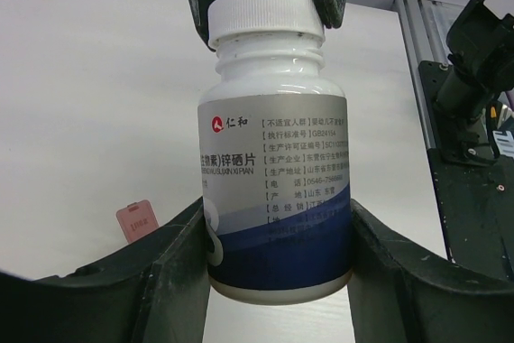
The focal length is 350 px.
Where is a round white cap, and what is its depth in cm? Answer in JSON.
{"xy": [248, 12], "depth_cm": 10.0}
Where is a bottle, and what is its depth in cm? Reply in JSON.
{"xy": [274, 118], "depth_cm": 9.9}
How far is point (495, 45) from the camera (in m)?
0.368
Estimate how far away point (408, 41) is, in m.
0.599
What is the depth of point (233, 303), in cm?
30.7
